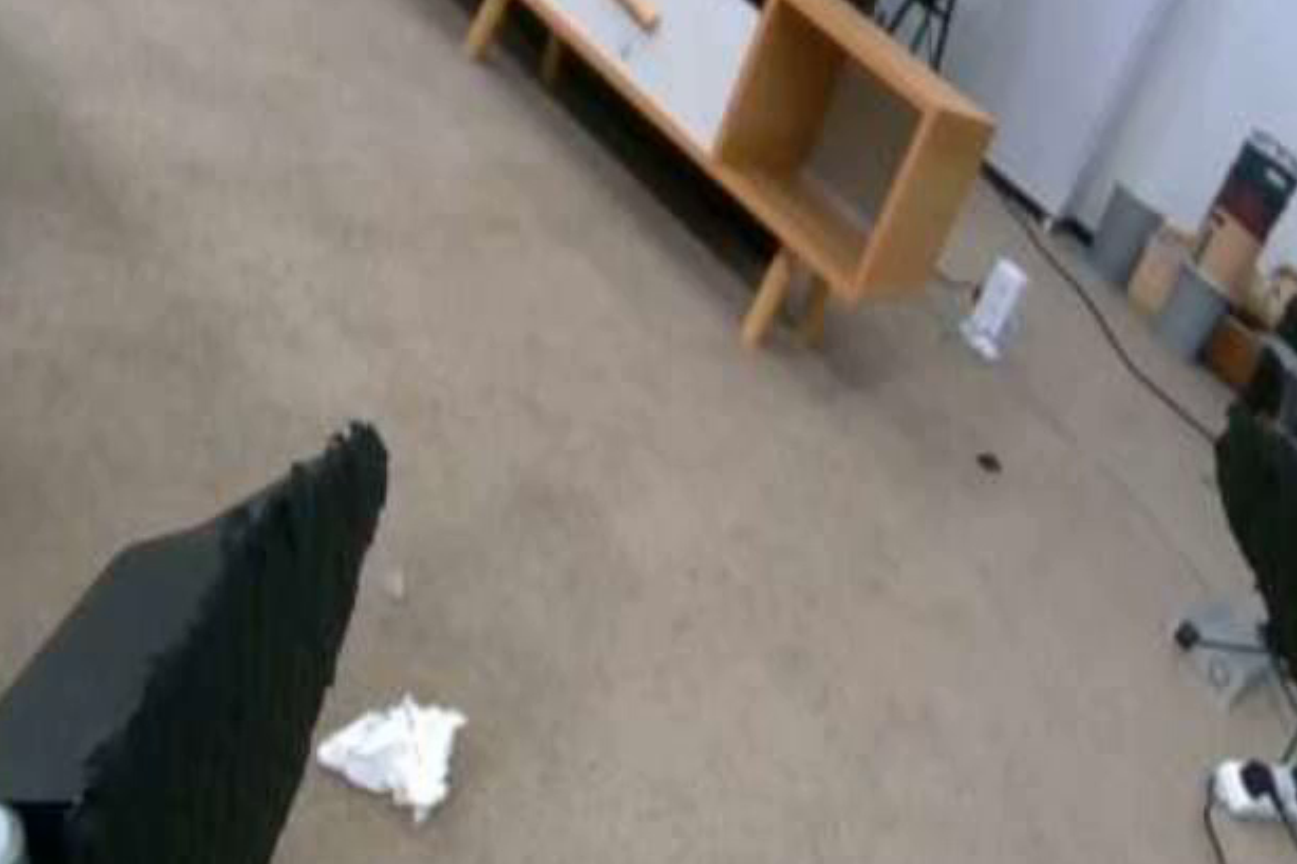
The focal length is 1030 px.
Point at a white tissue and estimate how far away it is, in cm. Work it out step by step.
Location: (398, 755)
Edge pixels: (352, 720), (451, 773)
Apparent size = √((451 − 352)² + (773 − 720)²) = 112 px
Real size ≈ 7.7 cm
Depth = focal length × real size ÷ apparent size = 1030 × 7.7 ÷ 112 = 70.8 cm
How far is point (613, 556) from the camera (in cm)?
105.4
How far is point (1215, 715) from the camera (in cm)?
155.5
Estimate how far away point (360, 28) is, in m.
1.71
